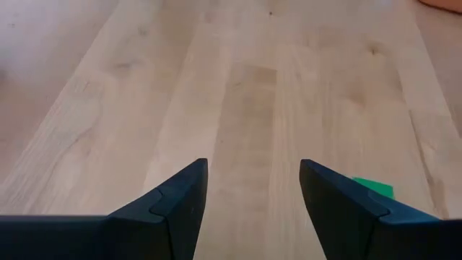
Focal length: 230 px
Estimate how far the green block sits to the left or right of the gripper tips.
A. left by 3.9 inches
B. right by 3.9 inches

B. right by 3.9 inches

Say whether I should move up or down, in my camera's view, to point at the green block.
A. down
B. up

A. down

